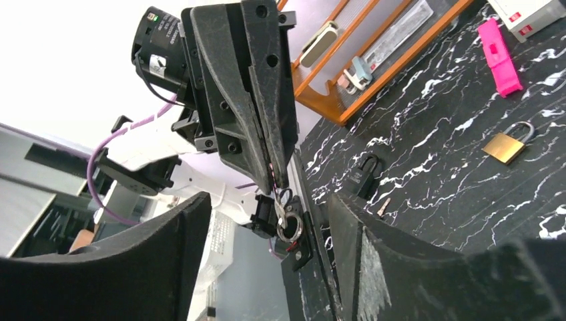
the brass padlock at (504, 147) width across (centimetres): 3.2
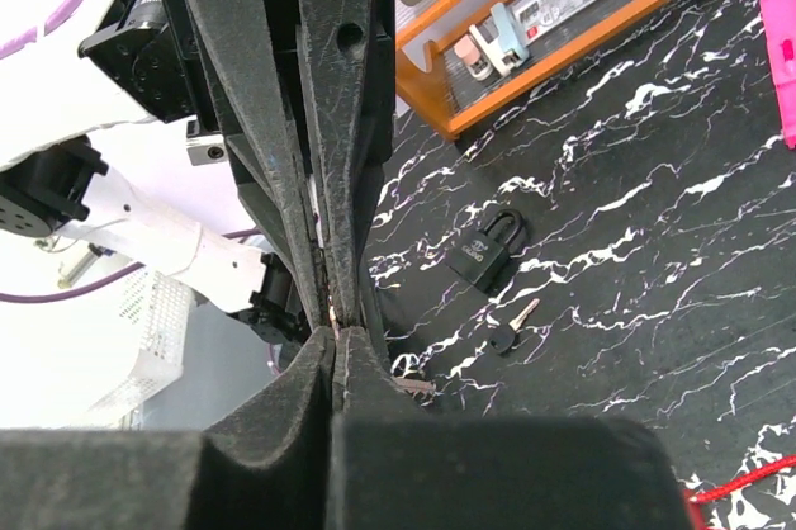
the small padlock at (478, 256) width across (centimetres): 4.9
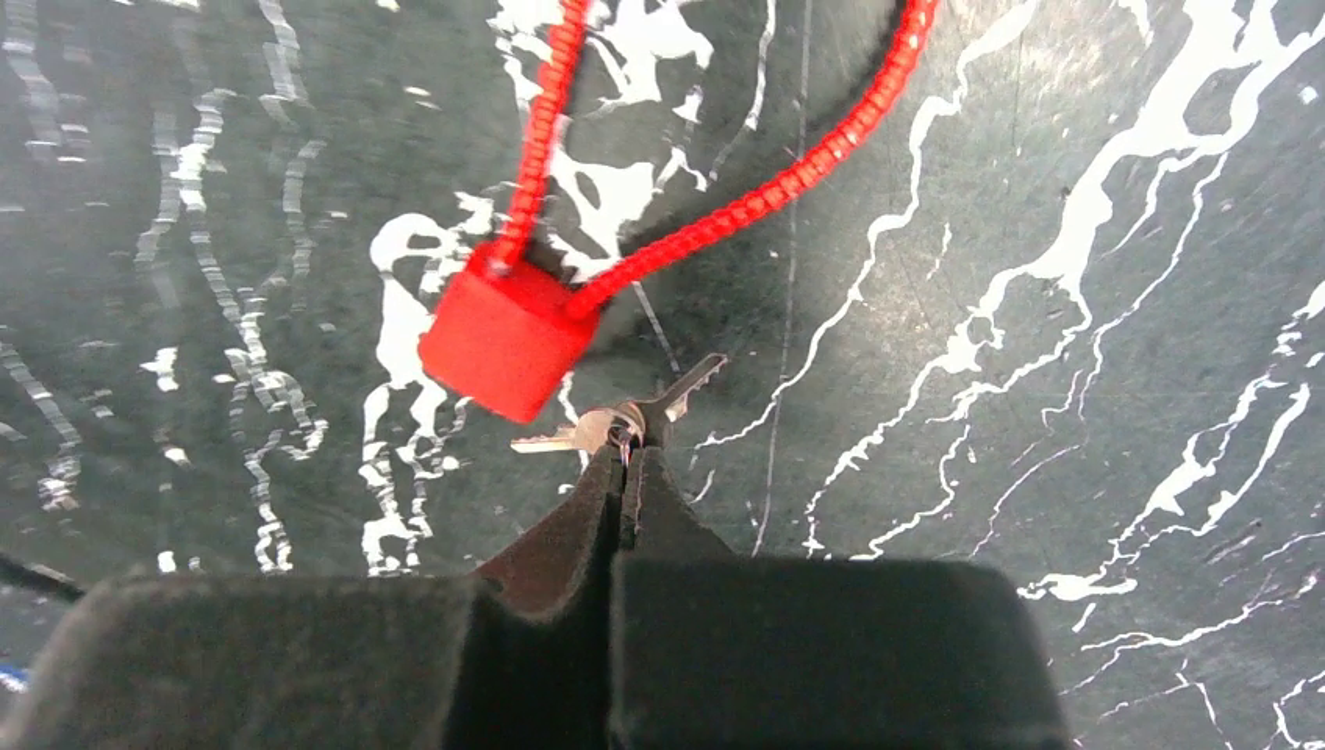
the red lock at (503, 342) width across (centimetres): 3.2
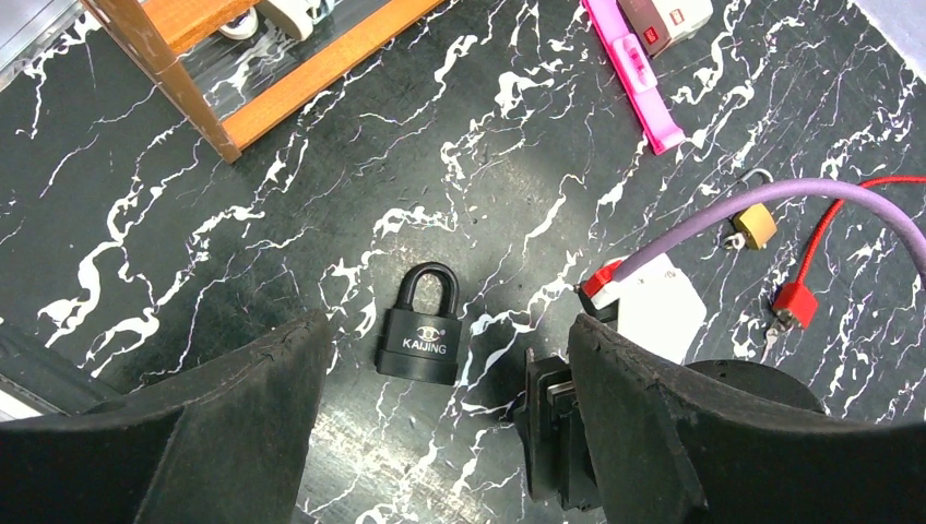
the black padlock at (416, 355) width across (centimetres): 5.4
